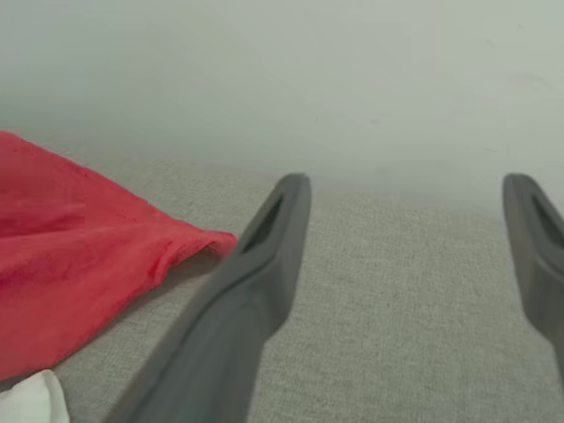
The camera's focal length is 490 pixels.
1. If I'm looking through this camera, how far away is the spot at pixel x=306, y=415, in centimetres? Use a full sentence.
The camera is separated from the spot at pixel x=306, y=415 by 25.0 centimetres.
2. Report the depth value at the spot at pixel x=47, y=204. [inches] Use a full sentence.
From the viewpoint of this photo, the spot at pixel x=47, y=204 is 13.4 inches away.
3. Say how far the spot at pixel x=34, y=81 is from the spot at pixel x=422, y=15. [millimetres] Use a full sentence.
As the crow flies, the spot at pixel x=34, y=81 to the spot at pixel x=422, y=15 is 485 millimetres.
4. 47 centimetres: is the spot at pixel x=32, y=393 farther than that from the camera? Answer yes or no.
No
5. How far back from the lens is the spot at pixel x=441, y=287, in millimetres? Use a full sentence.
Along the camera's viewing axis, the spot at pixel x=441, y=287 is 316 millimetres out.
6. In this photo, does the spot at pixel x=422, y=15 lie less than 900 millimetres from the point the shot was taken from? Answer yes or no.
Yes
